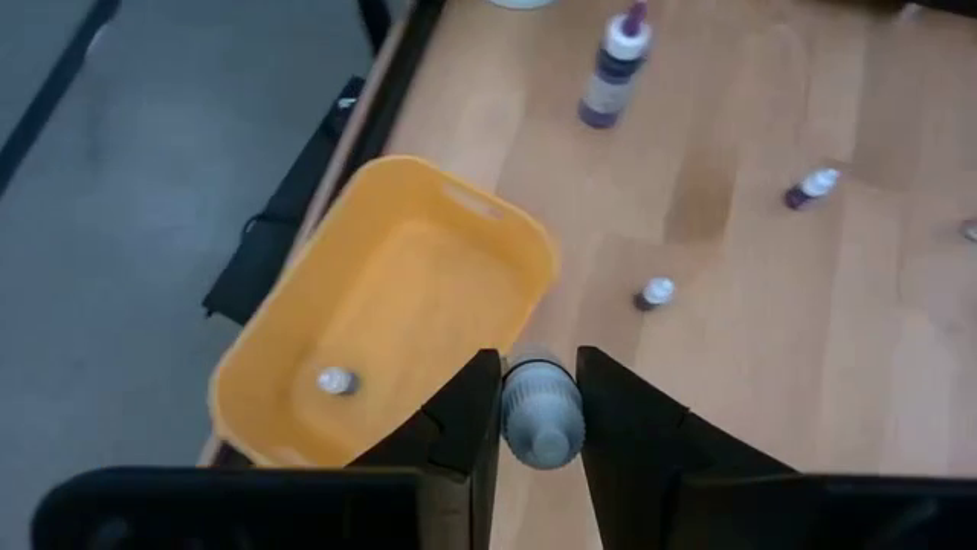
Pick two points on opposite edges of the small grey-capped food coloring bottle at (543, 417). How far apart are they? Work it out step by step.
Actual size ≈ 2.1 cm
Edge pixels: (543, 359), (543, 469)
Size in the image = 469 − 359 = 110 px
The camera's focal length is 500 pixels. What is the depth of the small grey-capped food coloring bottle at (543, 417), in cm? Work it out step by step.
Distance from the camera = focal length × actual size ÷ size in the image = 500 × 2.1 ÷ 110 = 9.5 cm
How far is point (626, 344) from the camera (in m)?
0.38
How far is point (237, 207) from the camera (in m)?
1.26
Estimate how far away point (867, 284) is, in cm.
39.7
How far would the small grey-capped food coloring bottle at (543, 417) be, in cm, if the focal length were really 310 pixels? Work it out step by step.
Distance from the camera = focal length × actual size ÷ size in the image = 310 × 2.1 ÷ 110 = 5.9 cm
